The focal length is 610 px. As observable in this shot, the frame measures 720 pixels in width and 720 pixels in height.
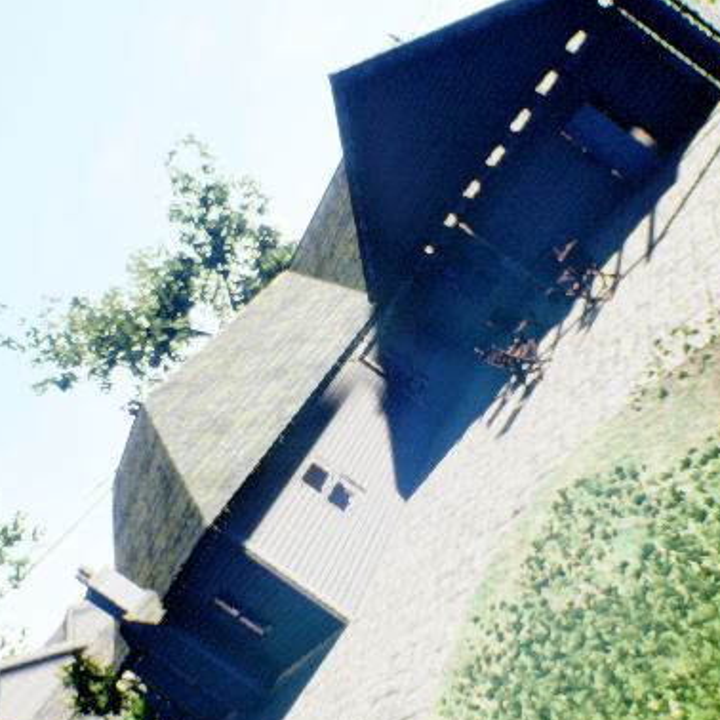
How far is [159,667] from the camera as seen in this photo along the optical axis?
17.5m

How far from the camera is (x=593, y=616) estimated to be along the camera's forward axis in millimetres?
5003

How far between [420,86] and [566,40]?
11.7ft

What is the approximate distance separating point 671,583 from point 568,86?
13348 millimetres

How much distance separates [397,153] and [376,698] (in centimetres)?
1374

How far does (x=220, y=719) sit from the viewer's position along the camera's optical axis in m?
17.9

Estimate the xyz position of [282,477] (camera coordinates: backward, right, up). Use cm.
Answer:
(-1359, -176, -270)

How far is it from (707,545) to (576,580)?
149 centimetres

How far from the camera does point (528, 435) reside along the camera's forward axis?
32.5 ft

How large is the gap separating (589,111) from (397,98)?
15.9ft

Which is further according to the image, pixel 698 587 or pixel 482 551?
pixel 482 551

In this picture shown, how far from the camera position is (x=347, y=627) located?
11.9 meters

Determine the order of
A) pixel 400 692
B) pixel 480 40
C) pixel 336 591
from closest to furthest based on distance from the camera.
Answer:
1. pixel 400 692
2. pixel 336 591
3. pixel 480 40

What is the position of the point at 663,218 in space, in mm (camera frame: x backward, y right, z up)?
(-11267, 5434, 2487)

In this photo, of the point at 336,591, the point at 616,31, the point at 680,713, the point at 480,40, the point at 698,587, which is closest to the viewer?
the point at 680,713

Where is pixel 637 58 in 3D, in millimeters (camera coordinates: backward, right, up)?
(-14106, 6070, 6549)

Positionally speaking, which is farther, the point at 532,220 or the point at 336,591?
the point at 532,220

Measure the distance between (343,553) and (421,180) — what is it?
10.3m

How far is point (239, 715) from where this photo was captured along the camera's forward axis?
15.8 metres

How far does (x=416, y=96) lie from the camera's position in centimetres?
1627

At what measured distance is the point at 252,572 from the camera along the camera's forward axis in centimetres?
1253

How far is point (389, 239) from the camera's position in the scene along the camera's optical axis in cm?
1862

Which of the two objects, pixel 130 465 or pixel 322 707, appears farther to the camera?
pixel 130 465
